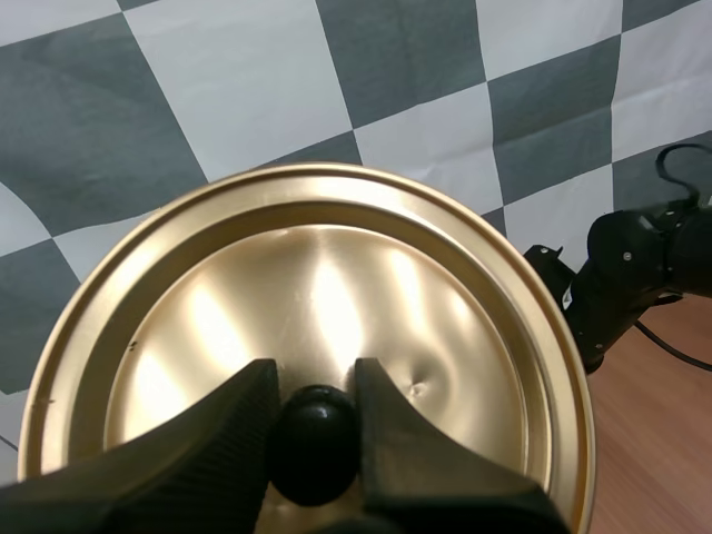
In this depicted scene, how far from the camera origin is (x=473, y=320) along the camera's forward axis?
14.8 cm

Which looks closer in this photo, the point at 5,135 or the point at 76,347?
the point at 76,347

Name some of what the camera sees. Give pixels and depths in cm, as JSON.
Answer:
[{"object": "black knob", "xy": [314, 444], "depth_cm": 10.8}]

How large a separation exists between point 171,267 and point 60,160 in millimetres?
326

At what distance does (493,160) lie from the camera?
0.519m

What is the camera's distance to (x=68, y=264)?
0.419m

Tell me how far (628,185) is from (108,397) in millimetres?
640

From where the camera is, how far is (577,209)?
1.902 feet

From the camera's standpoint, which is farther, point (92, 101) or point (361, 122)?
point (361, 122)

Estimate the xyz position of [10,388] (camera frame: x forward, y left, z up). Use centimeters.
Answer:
(46.7, 38.5, -13.4)

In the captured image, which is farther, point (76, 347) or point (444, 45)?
point (444, 45)

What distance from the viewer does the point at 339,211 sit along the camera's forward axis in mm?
147

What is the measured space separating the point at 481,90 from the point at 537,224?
0.655 feet

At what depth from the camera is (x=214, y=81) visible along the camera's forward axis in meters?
0.397

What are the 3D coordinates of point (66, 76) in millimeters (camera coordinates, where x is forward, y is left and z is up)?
(358, 249, 159)

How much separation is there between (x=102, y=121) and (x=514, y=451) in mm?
414

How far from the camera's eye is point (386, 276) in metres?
0.149

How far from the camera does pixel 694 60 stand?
1.681 ft
